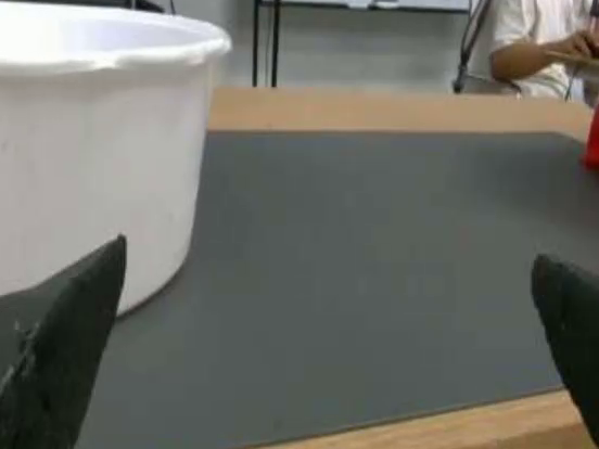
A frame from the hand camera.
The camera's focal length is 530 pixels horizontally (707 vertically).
Distance of the spot at pixel (396, 256) from the lens? No need to be exact. Write numbers in words.
thirty-two centimetres
From the camera, how far is the spot at pixel (120, 135)? No need to be exact. Write numbers in words.
twenty-one centimetres
How far is the spot at pixel (381, 235) from the spot at pixel (120, 135)? No need to be exact. Write numbers in words.
nineteen centimetres
Find the depth of the spot at pixel (160, 156). No need to be exact. Write numbers in words.
twenty-four centimetres
Is the spot at pixel (356, 222) less than 60 centimetres from the camera?
yes
